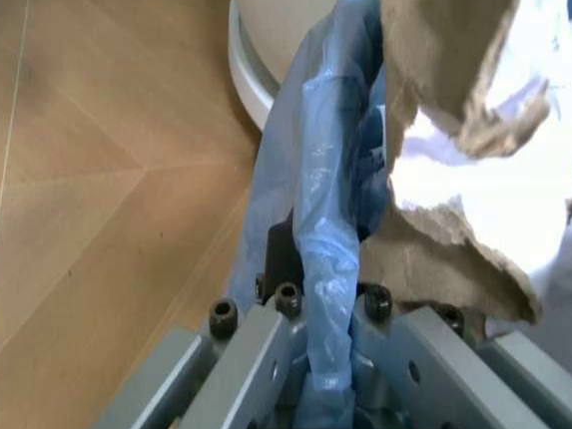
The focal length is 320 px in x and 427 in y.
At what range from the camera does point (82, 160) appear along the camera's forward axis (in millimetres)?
498

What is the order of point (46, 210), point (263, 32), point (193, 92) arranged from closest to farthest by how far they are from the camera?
1. point (263, 32)
2. point (46, 210)
3. point (193, 92)

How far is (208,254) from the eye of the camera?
476 millimetres

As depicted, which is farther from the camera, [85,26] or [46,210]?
[85,26]

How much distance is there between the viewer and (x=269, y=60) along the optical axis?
1.337ft

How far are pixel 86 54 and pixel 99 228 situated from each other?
10.21 inches

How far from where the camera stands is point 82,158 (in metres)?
0.498

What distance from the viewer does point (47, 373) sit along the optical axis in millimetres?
397

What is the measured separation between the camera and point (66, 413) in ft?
1.266

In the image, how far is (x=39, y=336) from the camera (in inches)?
16.10

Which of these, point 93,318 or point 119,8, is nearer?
point 93,318

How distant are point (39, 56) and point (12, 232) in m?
0.247

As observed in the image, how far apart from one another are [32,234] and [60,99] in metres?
0.181

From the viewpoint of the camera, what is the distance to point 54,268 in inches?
17.27

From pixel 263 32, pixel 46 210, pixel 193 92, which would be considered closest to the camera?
pixel 263 32

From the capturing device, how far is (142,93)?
0.553 metres

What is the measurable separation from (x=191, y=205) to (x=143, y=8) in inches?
13.20

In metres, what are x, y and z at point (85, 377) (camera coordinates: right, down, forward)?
(-0.250, 0.153, 0.401)

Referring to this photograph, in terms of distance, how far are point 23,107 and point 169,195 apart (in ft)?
0.856

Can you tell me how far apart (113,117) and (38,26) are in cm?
20.5

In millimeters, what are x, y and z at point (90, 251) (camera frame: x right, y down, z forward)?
(-275, 39, 453)

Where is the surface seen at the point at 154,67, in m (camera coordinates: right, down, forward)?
(-0.234, -0.197, 0.575)

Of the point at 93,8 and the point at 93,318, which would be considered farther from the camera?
the point at 93,8
